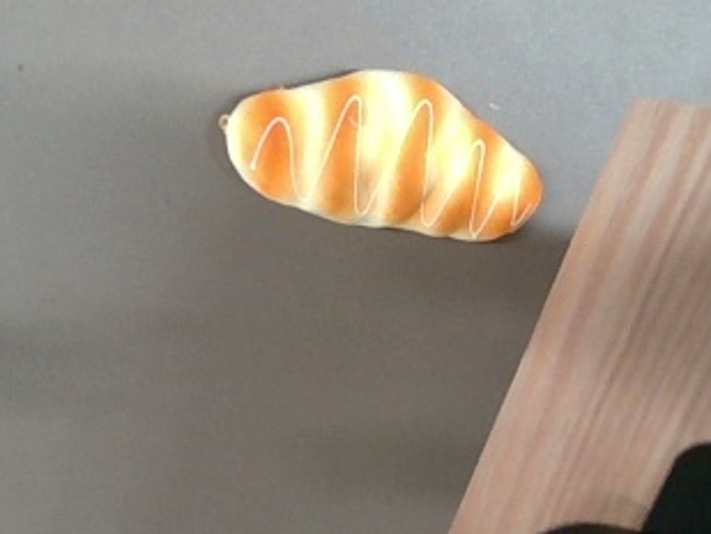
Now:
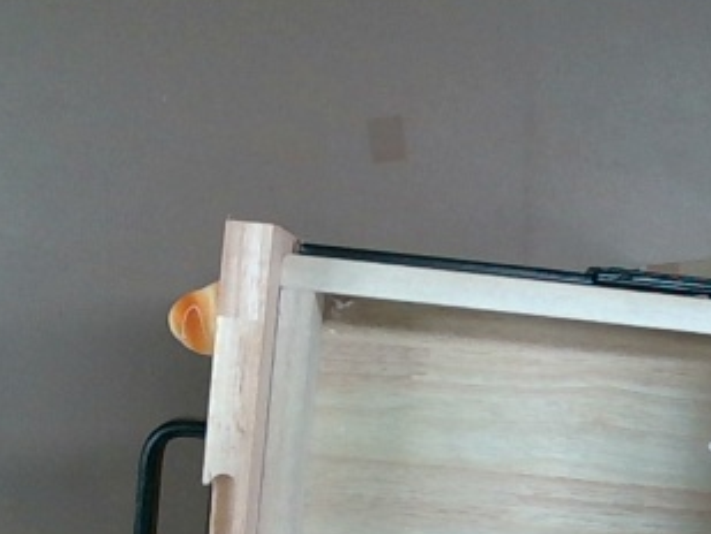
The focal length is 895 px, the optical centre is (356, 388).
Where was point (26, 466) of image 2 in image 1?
out of view
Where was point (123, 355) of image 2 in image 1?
[123, 169]
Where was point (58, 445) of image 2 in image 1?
out of view
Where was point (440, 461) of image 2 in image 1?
out of view
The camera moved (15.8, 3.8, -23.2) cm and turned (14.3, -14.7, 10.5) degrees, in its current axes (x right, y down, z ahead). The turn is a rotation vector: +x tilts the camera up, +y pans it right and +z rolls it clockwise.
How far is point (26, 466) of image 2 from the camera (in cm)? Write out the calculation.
Same point in image 1: out of view, so can't triangulate
Depth by eye ≈ 63.2 cm
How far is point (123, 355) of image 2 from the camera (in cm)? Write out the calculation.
Same point in image 1: (123, 169)
Lens distortion: small
Without the rotation = (123, 169) rotated by (-14.3, 14.7, -10.5) degrees = (347, 423)
Parallax in x = 347 − 123 = 224 px
Pixels from centre = 347 − 356 = -9 px
Depth = (focal length × move right − pixels from centre × move ahead) / parallax = (895 × 15.8 − (-9) × (-23.2)) / 224 = (14141 − 208.8) / 224 = 13932.2 / 224 = 62.2 cm
